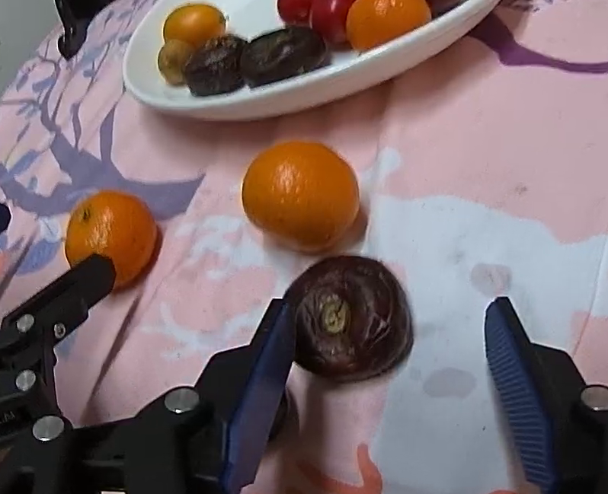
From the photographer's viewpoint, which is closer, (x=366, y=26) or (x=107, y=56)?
(x=366, y=26)

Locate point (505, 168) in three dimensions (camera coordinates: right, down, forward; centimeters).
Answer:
(7.4, -2.8, 15.9)

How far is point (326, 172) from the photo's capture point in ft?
0.499

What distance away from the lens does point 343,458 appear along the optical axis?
0.131 m

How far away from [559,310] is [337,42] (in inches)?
6.41

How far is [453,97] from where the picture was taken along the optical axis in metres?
0.187

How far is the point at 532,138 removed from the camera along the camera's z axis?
0.161 m

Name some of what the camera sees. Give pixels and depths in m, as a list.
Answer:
- dark wrinkled fruit (353,326): 0.133 m

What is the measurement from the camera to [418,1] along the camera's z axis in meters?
0.177

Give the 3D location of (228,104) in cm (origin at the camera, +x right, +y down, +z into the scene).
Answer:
(-3.2, -5.8, 18.6)

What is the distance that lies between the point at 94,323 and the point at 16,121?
343 mm

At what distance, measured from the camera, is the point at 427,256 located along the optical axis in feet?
0.507

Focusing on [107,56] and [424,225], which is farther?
[107,56]

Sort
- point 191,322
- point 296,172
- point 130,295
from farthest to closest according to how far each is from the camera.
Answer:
1. point 130,295
2. point 191,322
3. point 296,172

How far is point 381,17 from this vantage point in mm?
179

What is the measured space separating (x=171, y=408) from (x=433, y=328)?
0.089m

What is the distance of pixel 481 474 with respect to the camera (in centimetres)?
11.1

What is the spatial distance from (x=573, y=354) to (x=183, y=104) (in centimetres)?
18.1
